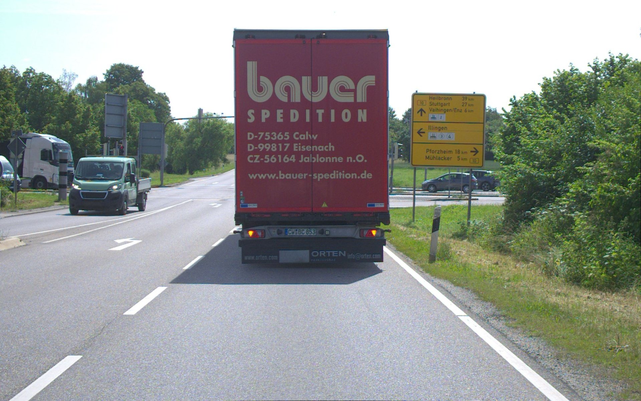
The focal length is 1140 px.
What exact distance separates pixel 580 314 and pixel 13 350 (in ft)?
20.7

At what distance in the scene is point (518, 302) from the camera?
14.0 meters

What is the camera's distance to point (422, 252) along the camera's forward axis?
74.9ft

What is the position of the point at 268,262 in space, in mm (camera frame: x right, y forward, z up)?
(-815, 18686, -1069)

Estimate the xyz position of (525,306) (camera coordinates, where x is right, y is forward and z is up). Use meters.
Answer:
(2.44, 13.43, -1.28)

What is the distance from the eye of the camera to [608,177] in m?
21.3

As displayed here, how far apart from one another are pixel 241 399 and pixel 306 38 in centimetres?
1128

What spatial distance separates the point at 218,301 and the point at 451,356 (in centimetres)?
485

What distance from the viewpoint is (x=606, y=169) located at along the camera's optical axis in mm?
21395

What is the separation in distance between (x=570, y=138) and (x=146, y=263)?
1390 cm

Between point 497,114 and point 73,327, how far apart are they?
94.4 ft

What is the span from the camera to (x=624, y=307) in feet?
46.7

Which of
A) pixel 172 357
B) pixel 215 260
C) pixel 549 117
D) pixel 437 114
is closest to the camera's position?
pixel 172 357

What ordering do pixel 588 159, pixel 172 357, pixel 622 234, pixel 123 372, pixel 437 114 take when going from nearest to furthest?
pixel 123 372, pixel 172 357, pixel 622 234, pixel 588 159, pixel 437 114

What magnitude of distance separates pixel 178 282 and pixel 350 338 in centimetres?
604

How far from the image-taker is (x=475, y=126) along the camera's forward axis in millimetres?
38864

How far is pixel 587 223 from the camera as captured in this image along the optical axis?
20.0m

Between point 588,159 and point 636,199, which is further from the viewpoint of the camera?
point 588,159

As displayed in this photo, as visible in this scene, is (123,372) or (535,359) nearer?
(123,372)

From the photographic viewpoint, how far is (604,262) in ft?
62.6

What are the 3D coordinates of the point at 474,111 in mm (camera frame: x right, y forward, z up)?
(5302, 38912, 2883)

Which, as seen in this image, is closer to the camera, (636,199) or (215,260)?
(636,199)

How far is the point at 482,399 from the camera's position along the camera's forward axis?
7.97 m
